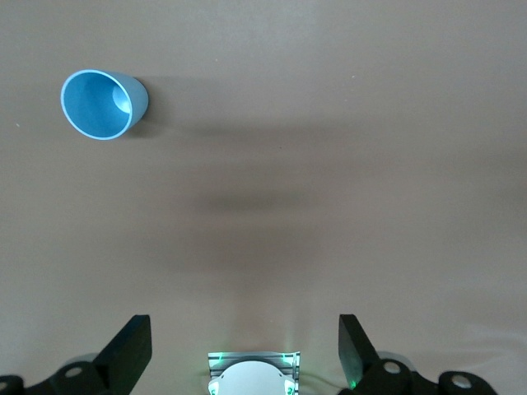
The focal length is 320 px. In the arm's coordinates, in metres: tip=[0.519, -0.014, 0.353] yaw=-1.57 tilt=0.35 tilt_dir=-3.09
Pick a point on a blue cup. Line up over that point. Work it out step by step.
Blue cup: pixel (103, 103)
Where the gripper would land: (254, 142)
Error right in the picture ≈ -0.205 m
Error up in the picture ≈ 0.066 m
Picture right, in the arm's axes = (cos(yaw), sin(yaw)) = (cos(-1.57), sin(-1.57)) = (0.001, -1.000)
Picture up, in the arm's axes = (-sin(yaw), cos(yaw)) = (1.000, 0.001)
Move = error right · picture right + error up · picture up = -0.205 · (0.001, -1.000) + 0.066 · (1.000, 0.001) = (0.066, 0.205) m
New position = tip + move = (0.519, -0.014) + (0.066, 0.205) = (0.585, 0.191) m
Length of the move = √(0.066² + 0.205²) = 0.215 m
Lined up already (within 0.02 m)? 0.215 ≥ 0.02, so no
